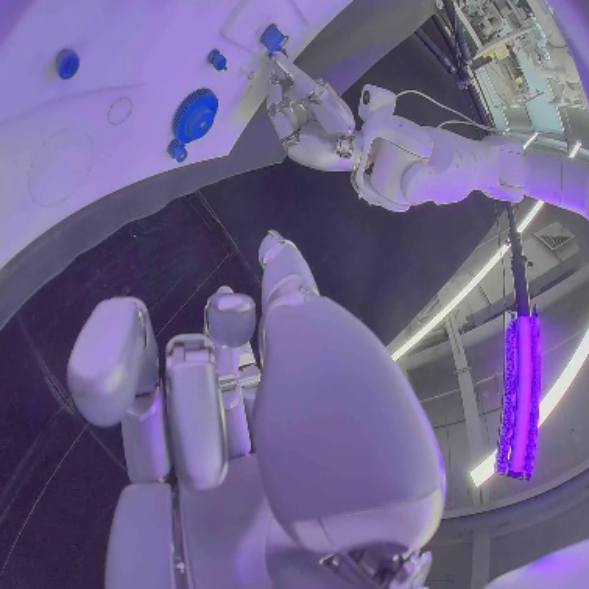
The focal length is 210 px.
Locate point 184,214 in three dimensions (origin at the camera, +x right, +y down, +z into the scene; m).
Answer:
(-0.408, -0.250, 0.711)

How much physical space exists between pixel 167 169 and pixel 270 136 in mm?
308

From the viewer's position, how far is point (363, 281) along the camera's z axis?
3.972 ft

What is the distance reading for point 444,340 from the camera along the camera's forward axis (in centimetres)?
240.8

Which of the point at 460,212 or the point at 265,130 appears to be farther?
the point at 460,212

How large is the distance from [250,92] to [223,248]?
587 mm

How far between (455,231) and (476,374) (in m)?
1.971

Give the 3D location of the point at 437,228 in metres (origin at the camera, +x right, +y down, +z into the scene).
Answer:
(0.890, -0.353, 1.136)

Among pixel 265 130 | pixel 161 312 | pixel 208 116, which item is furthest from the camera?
pixel 161 312

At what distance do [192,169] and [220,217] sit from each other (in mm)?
516

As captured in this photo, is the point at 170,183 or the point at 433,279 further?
the point at 433,279

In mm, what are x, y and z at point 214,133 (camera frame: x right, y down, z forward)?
(-123, -206, 284)

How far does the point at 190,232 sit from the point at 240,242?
0.213m

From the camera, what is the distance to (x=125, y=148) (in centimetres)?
15.8

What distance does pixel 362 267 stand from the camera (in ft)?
3.857

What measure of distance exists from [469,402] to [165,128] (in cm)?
273.8

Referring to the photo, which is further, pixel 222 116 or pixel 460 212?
pixel 460 212

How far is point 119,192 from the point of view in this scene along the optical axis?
0.644ft

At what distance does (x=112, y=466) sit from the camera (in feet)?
1.361

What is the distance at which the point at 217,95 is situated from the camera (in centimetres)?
22.2

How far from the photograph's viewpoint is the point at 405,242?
45.23 inches

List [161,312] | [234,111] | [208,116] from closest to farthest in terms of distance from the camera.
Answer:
[208,116]
[234,111]
[161,312]

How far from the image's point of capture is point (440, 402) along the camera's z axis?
89.53 inches
